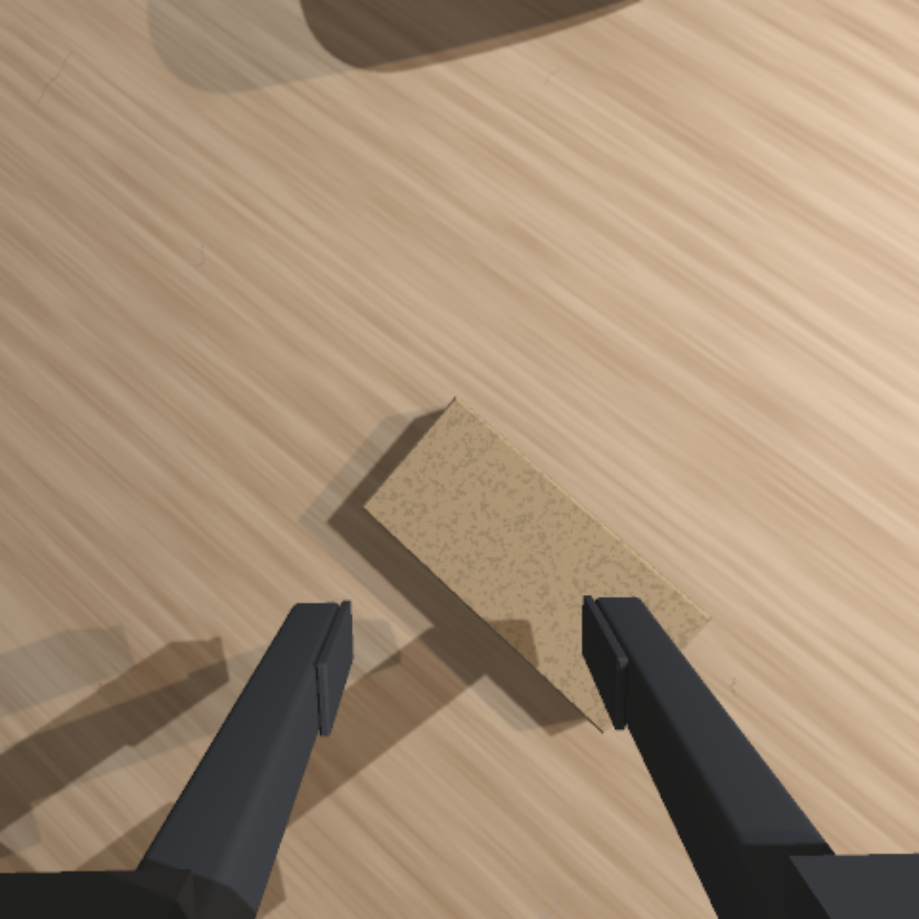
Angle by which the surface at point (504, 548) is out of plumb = 90 deg
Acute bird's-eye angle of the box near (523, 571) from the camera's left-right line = 41 deg
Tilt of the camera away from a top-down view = 10 deg
